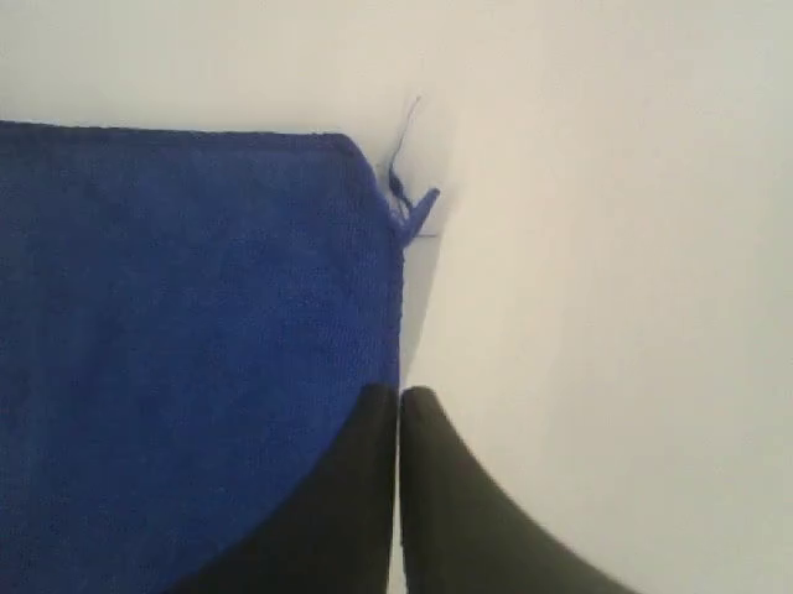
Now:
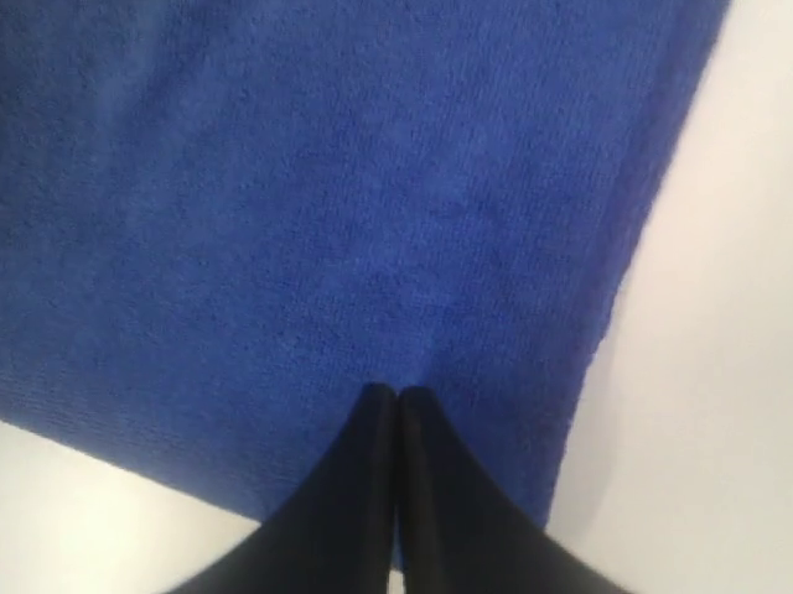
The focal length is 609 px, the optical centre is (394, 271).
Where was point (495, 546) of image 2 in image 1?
on the gripper
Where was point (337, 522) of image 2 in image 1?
on the gripper
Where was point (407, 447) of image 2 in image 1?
on the gripper
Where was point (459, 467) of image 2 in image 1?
on the gripper
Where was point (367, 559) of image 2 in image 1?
on the gripper
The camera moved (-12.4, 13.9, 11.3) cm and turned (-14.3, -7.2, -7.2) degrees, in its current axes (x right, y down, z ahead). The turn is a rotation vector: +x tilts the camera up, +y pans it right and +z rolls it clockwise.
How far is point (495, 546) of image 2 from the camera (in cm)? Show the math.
Match in image 1: it moves with the camera, so can't triangulate
Estimated depth ~ 6.8 cm
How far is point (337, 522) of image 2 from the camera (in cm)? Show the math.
Match in image 1: it moves with the camera, so can't triangulate
Estimated depth ~ 7.2 cm
